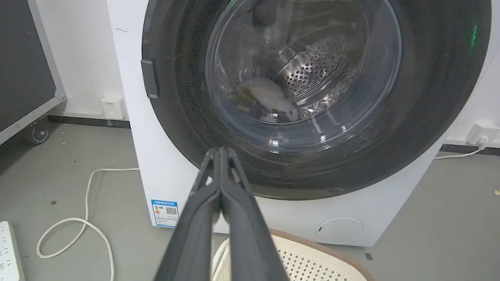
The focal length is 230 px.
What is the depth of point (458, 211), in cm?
74.6
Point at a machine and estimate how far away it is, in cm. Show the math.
Pixel: (310, 71)
Endpoints: (128, 111), (459, 111)
Apparent span = 459 - 128 = 331 px
True span: about 55.0 cm
Depth = focal length * true span / apparent span = 230 * 55.0 / 331 = 38.2 cm
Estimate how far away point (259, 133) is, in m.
0.473
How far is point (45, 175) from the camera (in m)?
0.880
